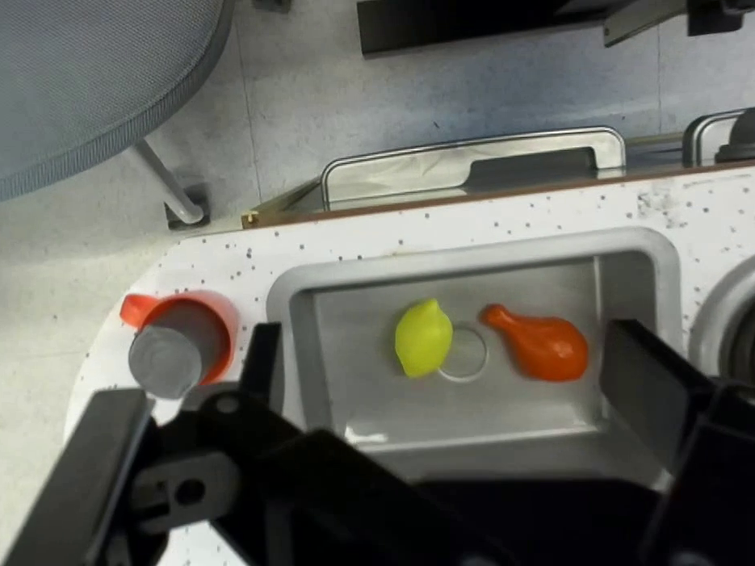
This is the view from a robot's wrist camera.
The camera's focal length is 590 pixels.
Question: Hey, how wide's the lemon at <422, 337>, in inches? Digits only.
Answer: 1.7

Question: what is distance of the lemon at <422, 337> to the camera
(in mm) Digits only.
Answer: 397

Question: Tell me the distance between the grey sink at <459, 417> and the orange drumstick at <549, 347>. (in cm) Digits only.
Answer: 8.9

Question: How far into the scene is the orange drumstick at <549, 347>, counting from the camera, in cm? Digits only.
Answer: 39.8

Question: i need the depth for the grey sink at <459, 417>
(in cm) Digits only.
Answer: 44.2

